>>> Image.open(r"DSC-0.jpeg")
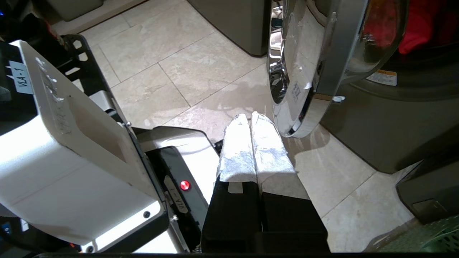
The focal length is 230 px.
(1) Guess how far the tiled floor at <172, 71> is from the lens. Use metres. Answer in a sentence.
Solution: The tiled floor at <172, 71> is at a depth of 1.142 meters.
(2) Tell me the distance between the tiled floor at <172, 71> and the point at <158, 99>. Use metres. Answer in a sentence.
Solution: The estimated distance from the point at <158, 99> to the tiled floor at <172, 71> is 0.170 meters.
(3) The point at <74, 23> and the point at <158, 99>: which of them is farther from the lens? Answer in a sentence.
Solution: Seen from the camera, of the point at <74, 23> and the point at <158, 99> the further one is the point at <74, 23>.
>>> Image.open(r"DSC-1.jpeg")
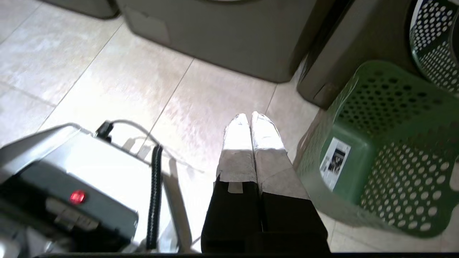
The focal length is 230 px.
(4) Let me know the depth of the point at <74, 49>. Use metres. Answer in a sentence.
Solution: The point at <74, 49> has a depth from the camera of 0.875 meters.
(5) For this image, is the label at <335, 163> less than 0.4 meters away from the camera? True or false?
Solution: false
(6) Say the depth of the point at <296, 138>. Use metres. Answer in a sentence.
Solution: The camera is separated from the point at <296, 138> by 0.810 meters.
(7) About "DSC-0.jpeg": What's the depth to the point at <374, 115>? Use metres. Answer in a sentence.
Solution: The range from the camera to the point at <374, 115> is 0.691 meters.
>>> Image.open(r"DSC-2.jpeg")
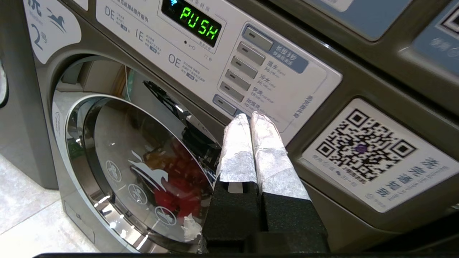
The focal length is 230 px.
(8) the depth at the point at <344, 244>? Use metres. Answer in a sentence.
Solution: The point at <344, 244> appears at a camera distance of 0.287 meters.
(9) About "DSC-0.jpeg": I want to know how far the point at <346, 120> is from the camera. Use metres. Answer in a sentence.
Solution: The camera's distance to the point at <346, 120> comes out to 0.804 meters.
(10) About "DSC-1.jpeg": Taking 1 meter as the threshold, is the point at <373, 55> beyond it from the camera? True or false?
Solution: false
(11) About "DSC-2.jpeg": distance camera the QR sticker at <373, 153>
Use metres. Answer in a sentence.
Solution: The depth of the QR sticker at <373, 153> is 0.208 meters.
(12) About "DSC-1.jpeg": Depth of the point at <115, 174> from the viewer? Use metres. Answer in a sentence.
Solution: The point at <115, 174> lies at roughly 0.481 meters from the camera.
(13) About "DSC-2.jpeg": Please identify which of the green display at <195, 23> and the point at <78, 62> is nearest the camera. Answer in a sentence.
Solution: For the green display at <195, 23> versus the point at <78, 62>, closer to the camera is the green display at <195, 23>.
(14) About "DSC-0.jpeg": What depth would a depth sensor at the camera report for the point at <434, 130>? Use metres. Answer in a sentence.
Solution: The point at <434, 130> has a depth from the camera of 0.572 meters.
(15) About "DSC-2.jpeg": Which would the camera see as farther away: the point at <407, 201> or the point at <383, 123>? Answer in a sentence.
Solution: In terms of distance to the camera, between the point at <407, 201> and the point at <383, 123> the larger belongs to the point at <407, 201>.
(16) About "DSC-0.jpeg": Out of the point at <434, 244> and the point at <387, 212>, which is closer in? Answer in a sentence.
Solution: When the point at <434, 244> and the point at <387, 212> are compared by distance to the camera, the closer is the point at <434, 244>.
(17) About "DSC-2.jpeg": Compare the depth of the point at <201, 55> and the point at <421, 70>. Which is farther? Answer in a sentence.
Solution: Measured from the camera, the farther of the point at <201, 55> and the point at <421, 70> is the point at <201, 55>.
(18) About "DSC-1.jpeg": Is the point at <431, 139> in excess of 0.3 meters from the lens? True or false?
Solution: true
